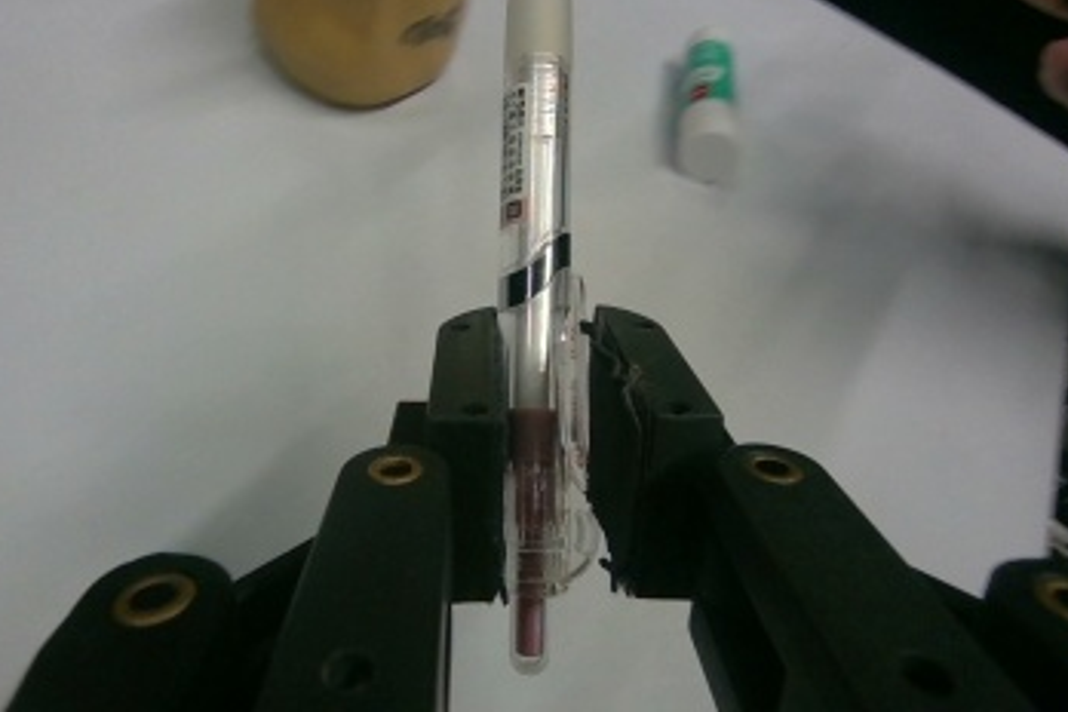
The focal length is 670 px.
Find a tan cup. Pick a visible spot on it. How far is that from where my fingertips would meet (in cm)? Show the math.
Where the fingertips would meet: at (538, 388), depth ≈ 11.4 cm
Tan cup: at (357, 32), depth ≈ 23.4 cm
Ahead = object depth - fingertip depth = 23.4 - 11.4 = 12.0 cm
Right of the fingertips ≈ -5.3 cm
Down from the fingertips ≈ -11.7 cm
Straight-line distance = √(ahead² + right² + down²) = √(12.0² + (-5.3)² + (-11.7)²) = 17.6 cm
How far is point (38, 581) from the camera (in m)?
0.142
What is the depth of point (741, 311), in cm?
25.3
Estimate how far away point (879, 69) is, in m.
0.417
